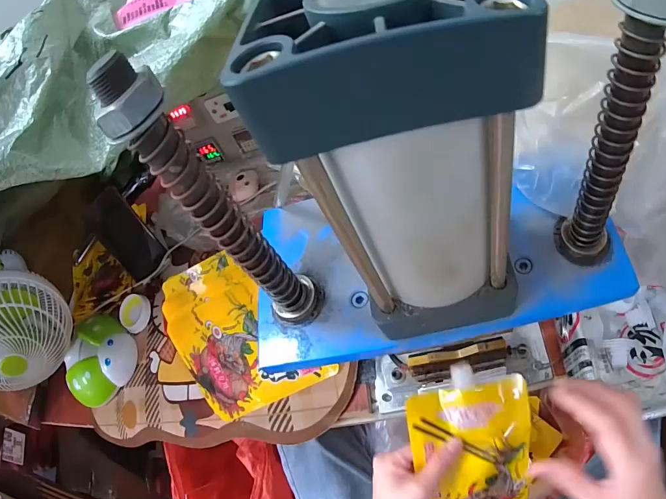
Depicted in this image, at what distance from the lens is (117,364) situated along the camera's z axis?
56.4cm

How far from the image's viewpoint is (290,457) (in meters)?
0.500

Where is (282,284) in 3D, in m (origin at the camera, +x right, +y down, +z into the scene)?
(-0.029, 0.019, 0.223)

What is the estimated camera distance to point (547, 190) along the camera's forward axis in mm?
204

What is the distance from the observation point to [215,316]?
48.8cm

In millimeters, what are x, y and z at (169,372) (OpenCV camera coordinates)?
(-256, 177, 547)

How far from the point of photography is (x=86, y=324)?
0.598 m

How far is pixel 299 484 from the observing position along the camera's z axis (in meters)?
0.479

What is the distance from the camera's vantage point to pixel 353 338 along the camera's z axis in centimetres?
22.9

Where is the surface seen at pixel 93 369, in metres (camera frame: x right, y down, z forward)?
(-0.418, 0.188, 0.562)

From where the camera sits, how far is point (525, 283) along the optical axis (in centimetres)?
20.7

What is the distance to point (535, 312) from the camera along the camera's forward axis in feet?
0.649

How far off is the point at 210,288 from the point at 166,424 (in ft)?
0.729

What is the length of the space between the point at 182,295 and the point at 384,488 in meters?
0.345
